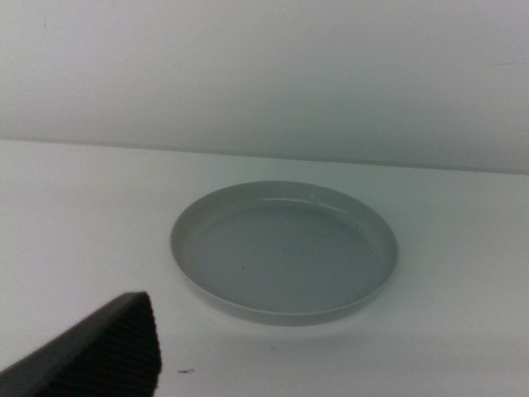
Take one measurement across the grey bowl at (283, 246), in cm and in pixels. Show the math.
True size ≈ 18.7 cm
Opposite edges: (170, 244), (396, 261)
Size in the image = √((396 − 170)² + (261 − 244)²) = 227 px
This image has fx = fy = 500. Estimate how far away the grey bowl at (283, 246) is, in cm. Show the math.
Depth = focal length × true size ÷ size in the image = 500 × 18.7 ÷ 227 = 41.2 cm
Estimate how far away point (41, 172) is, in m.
0.486
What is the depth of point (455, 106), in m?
0.629
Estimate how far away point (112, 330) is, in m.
0.098
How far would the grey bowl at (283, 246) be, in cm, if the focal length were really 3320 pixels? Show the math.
Depth = focal length × true size ÷ size in the image = 3320 × 18.7 ÷ 227 = 273.5 cm
